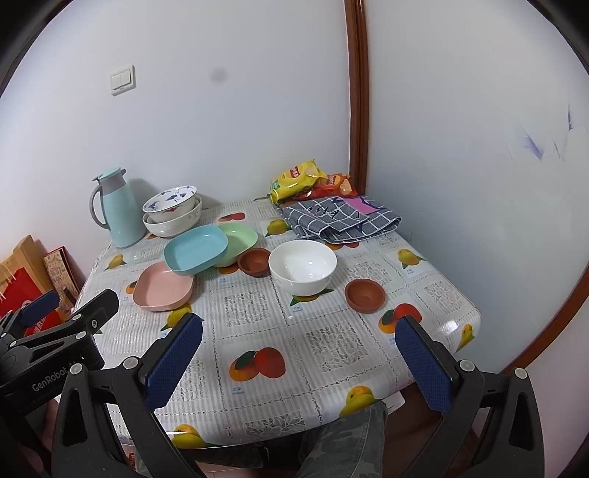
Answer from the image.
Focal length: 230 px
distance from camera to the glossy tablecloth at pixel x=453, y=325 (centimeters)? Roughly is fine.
32
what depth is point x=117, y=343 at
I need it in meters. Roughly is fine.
0.30
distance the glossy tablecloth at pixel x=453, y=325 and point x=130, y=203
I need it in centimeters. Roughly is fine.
86
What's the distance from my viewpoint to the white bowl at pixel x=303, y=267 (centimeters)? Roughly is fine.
45
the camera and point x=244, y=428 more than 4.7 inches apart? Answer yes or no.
yes
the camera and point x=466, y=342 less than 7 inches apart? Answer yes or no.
no
